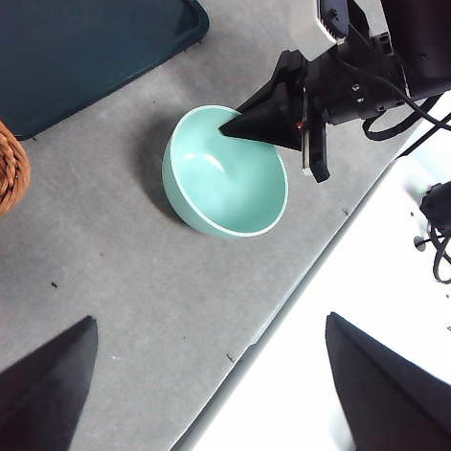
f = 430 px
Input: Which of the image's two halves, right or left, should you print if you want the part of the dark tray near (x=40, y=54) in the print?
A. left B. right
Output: A
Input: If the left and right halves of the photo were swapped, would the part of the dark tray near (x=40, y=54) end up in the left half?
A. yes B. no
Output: B
